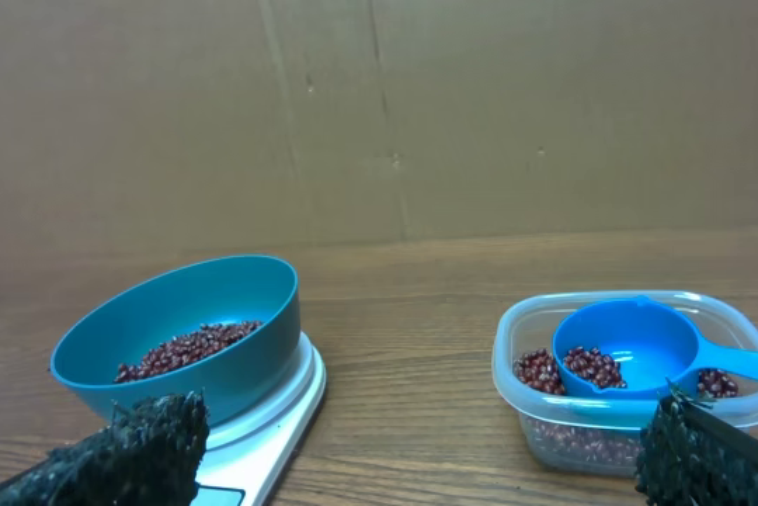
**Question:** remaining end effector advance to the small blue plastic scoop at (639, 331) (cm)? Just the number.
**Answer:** 19.6

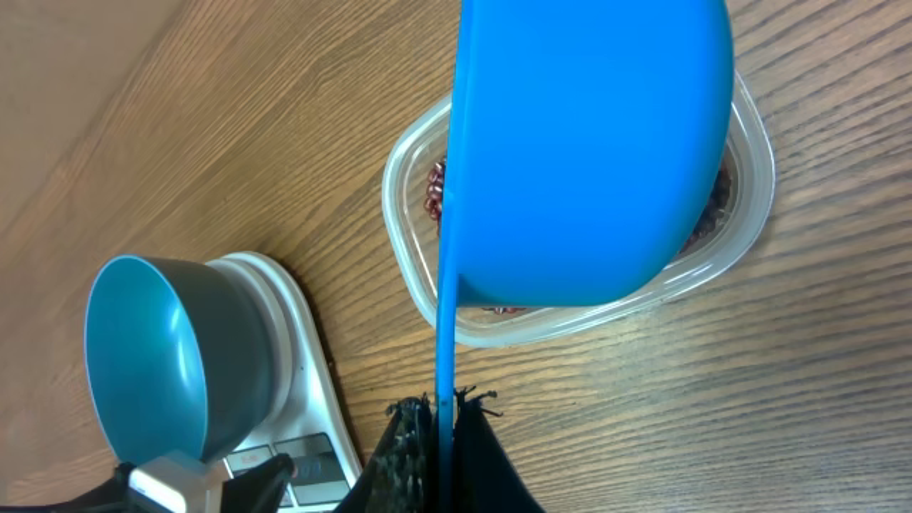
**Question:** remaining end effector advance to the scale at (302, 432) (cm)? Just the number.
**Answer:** 19.5

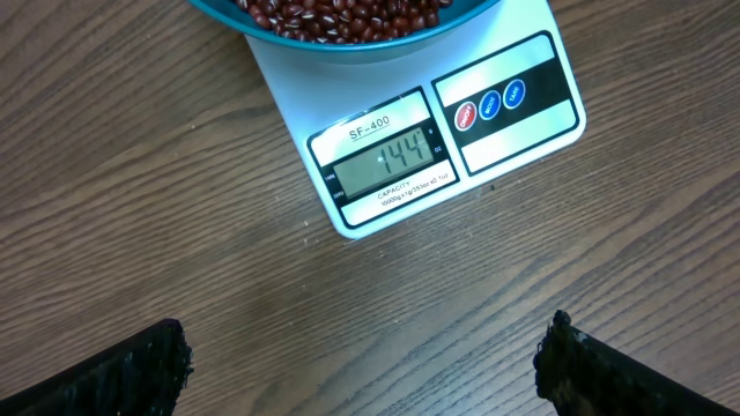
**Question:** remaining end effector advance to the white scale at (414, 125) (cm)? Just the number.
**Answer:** 13.2

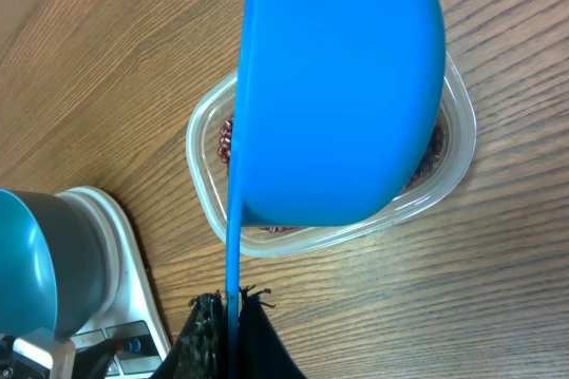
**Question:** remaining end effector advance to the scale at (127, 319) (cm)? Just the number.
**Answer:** 19.5

